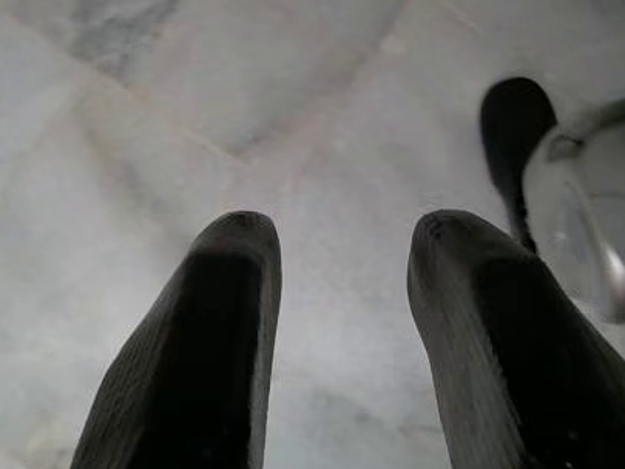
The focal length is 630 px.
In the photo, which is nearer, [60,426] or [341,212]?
[341,212]

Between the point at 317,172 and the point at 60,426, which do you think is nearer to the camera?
the point at 317,172

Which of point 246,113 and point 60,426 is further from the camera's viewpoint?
point 60,426

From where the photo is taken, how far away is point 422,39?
0.62 m

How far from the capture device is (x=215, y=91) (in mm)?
667

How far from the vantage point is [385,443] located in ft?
2.30

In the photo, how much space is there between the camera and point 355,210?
0.66 meters

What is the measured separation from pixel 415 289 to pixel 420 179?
55.6cm

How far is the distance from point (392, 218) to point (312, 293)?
0.392ft

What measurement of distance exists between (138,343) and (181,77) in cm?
63.3

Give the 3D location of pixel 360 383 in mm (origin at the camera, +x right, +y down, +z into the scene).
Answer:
(51, 160, 694)

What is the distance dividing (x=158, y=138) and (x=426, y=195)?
0.30 m

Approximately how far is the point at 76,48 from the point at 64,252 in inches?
9.27

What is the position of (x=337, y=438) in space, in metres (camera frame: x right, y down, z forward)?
(0.027, 0.225, 0.710)

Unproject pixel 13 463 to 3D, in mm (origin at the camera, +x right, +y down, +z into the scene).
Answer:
(-375, 286, 795)

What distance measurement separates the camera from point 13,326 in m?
0.76

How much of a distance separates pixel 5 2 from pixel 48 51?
0.08m

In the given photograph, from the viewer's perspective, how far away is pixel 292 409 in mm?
712

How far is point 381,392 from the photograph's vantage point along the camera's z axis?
27.25 inches

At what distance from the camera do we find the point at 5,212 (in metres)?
0.73

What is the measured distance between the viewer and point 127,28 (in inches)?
26.46
